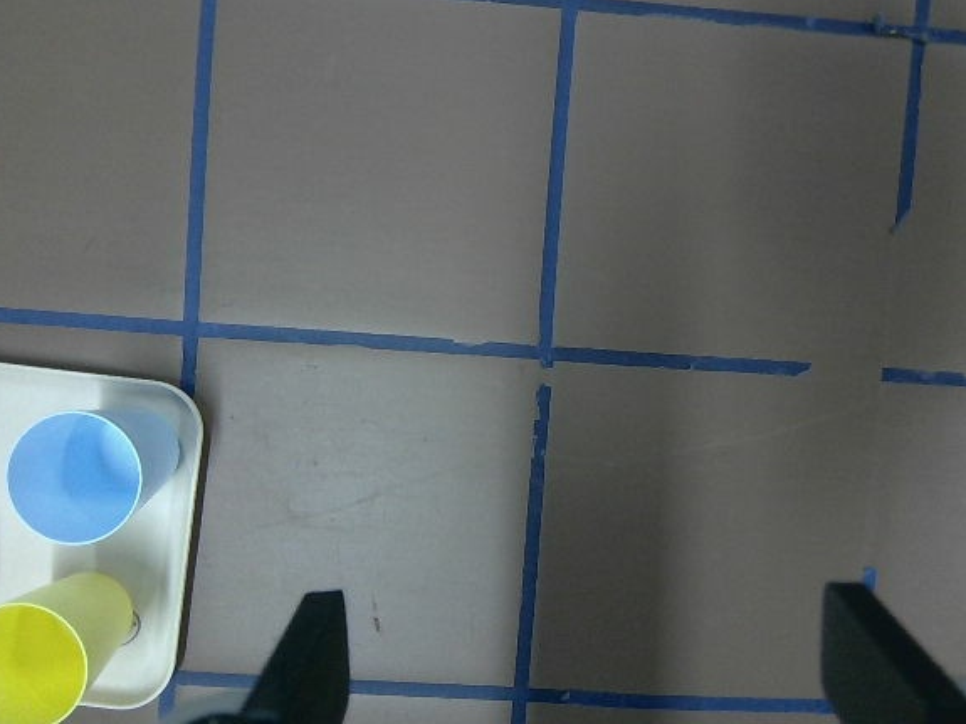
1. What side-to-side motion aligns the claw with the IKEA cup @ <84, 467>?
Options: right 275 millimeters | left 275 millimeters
left 275 millimeters
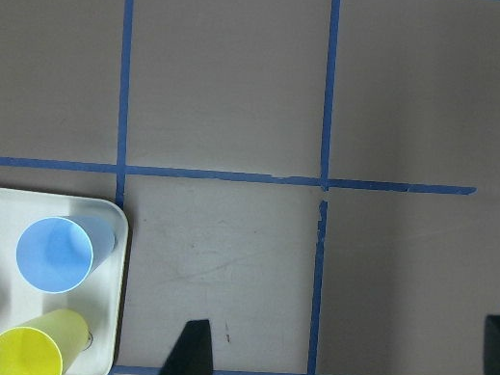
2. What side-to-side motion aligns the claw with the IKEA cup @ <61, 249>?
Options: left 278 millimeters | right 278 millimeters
left 278 millimeters
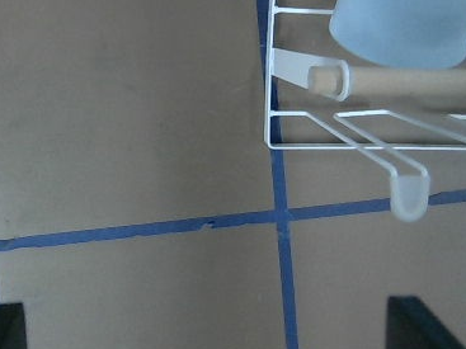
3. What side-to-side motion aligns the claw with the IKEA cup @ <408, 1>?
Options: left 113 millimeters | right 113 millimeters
right 113 millimeters
